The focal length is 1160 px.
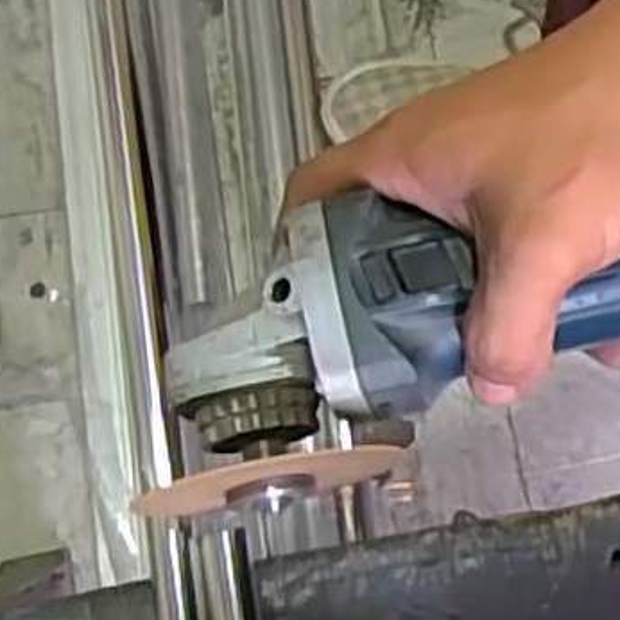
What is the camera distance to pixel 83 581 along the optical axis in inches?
31.66

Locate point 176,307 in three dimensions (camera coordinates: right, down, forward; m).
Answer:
(-0.098, -0.002, 0.857)

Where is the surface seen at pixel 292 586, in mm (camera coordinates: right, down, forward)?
(-6, 102, 435)

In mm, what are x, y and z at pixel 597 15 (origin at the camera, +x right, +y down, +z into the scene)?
(88, -90, 348)

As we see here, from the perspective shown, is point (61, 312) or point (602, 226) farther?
point (61, 312)

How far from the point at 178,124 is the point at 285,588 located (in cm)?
51.0

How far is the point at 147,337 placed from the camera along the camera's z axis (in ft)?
2.82

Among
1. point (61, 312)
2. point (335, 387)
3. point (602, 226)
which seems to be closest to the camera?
point (602, 226)

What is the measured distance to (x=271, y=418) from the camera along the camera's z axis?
0.38m

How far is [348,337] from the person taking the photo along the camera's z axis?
36.2cm

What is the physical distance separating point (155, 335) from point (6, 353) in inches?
4.18

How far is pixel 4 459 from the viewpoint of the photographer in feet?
2.73

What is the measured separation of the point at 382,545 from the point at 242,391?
10.1 cm

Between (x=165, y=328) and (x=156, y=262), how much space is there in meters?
0.05

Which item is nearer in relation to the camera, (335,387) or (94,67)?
(335,387)

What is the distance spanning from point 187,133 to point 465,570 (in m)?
0.52

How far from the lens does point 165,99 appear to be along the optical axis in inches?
34.87

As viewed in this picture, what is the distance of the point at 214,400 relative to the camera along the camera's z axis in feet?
1.24

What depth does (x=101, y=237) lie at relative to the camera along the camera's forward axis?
876 millimetres

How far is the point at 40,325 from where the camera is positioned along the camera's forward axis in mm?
851

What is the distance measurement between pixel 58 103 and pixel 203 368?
0.57 meters

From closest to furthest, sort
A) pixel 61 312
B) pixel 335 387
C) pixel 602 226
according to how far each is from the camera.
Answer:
pixel 602 226 < pixel 335 387 < pixel 61 312

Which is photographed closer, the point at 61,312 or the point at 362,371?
the point at 362,371
